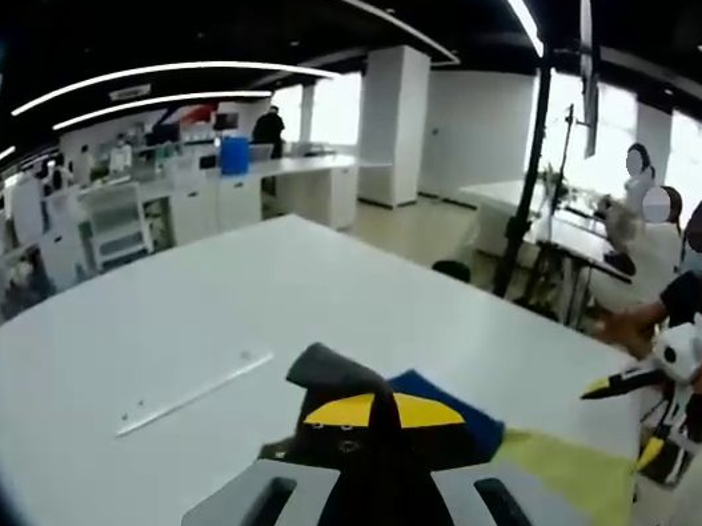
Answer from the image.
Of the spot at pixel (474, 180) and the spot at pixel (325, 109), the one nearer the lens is the spot at pixel (474, 180).
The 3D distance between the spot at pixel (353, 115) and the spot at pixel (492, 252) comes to 3.73 meters.
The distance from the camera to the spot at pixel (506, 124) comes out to 3.49 meters.
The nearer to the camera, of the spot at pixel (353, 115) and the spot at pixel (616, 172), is the spot at pixel (616, 172).
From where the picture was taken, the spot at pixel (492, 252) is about 2.48 meters away.
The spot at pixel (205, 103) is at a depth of 5.06 meters.
